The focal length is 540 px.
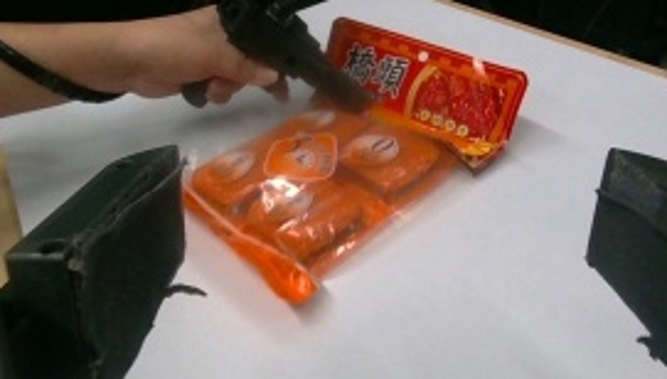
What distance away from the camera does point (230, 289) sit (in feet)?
1.081

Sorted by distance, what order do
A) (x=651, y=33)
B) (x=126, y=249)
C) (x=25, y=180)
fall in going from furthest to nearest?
(x=651, y=33)
(x=25, y=180)
(x=126, y=249)

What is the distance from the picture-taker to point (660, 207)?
0.079 m

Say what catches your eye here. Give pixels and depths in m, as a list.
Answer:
- orange snack bag (306,185): 0.365 m

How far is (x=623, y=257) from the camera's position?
0.090 m

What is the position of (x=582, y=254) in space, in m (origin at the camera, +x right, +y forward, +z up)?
(0.144, 0.313, -0.038)

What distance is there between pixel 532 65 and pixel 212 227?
32.8cm

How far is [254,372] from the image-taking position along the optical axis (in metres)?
0.284

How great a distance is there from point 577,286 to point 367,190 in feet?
0.451

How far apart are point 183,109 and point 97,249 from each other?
0.466 m

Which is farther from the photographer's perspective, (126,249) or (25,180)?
(25,180)

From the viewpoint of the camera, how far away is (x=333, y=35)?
1.498ft

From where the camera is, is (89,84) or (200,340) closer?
(200,340)

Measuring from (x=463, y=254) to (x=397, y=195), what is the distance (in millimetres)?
60

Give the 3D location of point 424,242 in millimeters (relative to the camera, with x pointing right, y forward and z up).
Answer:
(57, 339, -33)

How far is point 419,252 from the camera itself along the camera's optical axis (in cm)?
33.2

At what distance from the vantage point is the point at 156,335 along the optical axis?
310 mm

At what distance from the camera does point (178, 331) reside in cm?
31.1
